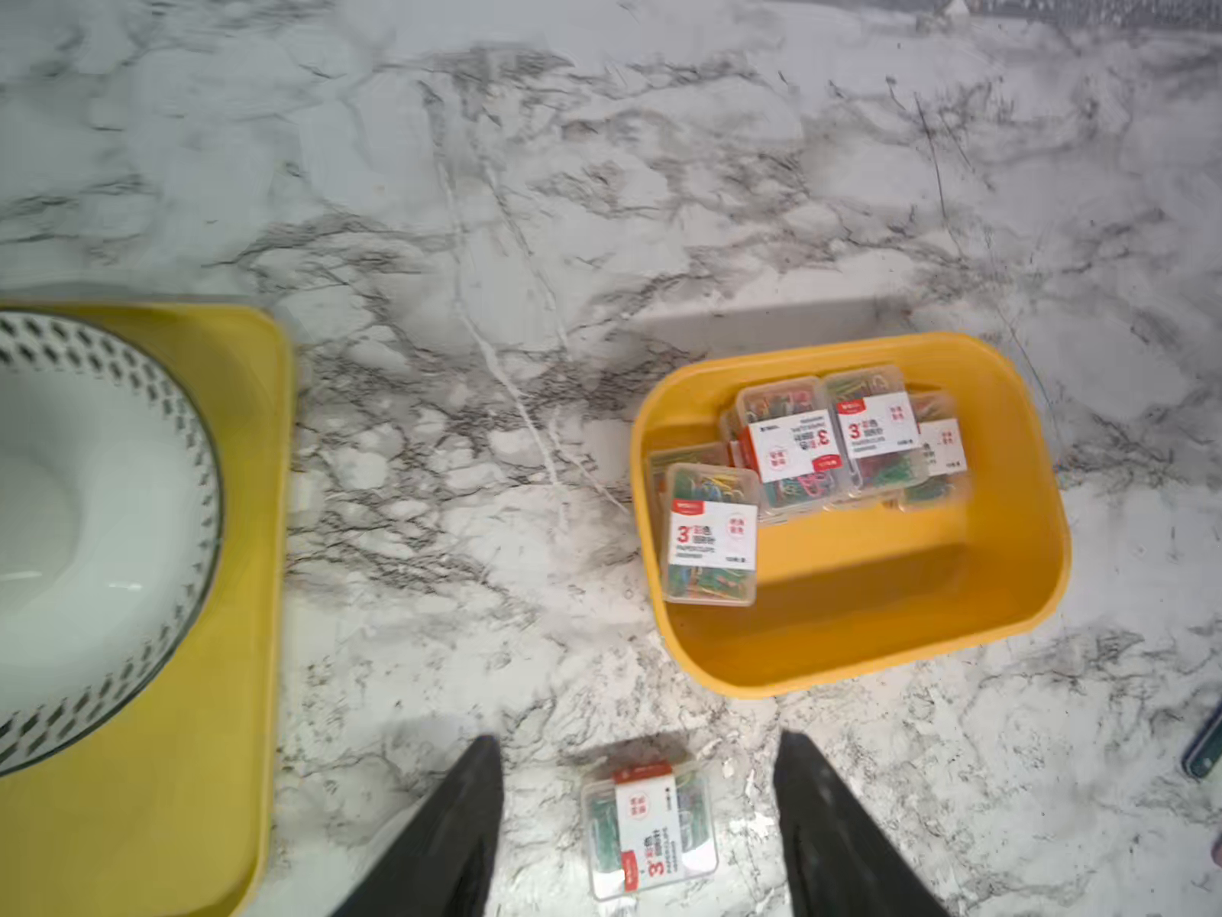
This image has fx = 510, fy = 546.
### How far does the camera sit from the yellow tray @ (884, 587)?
33.0 cm

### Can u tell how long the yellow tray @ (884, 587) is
23.3 cm

